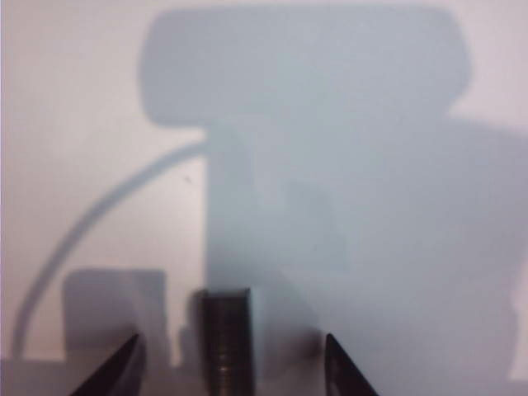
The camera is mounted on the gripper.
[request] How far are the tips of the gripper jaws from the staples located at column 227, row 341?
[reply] 0.4cm away.
